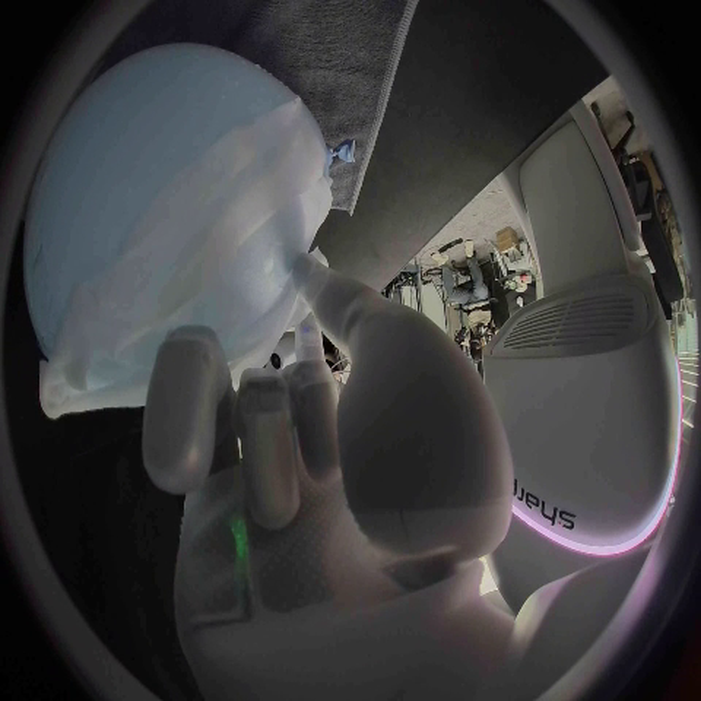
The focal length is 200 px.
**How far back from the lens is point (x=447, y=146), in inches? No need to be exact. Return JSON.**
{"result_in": 6}

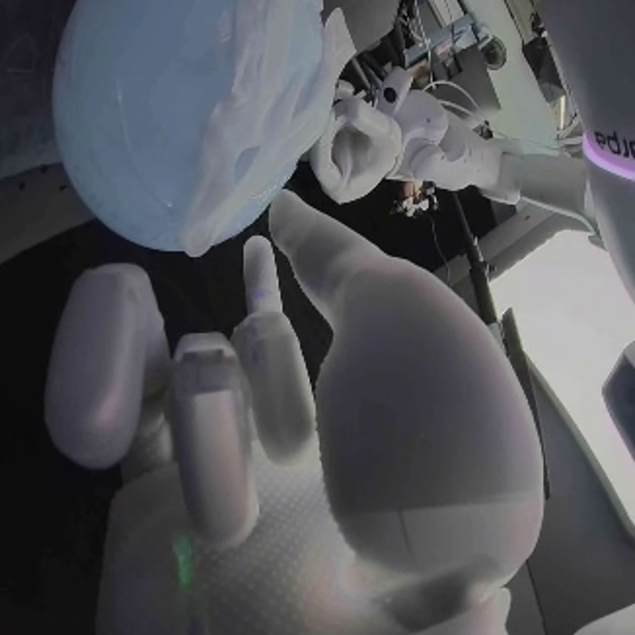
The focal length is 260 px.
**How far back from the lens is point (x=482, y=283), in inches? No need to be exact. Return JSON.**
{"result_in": 25}

